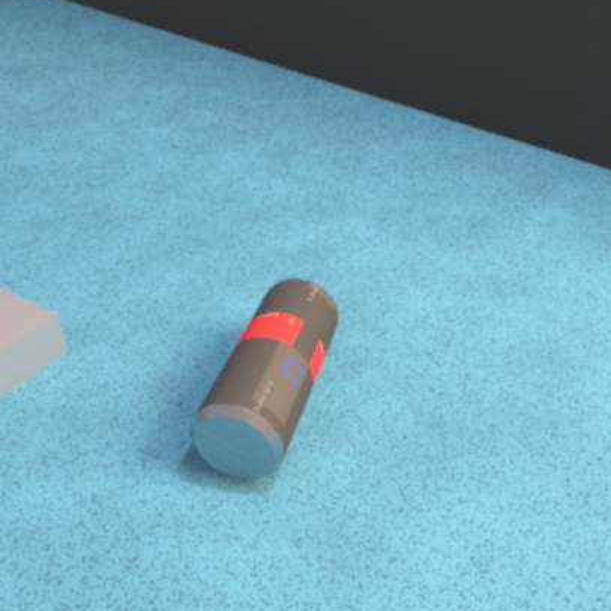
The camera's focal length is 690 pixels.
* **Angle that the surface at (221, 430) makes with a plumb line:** 0°
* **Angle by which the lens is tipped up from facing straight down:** 55°
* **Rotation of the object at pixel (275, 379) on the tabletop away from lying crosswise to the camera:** 74°
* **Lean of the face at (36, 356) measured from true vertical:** 0°
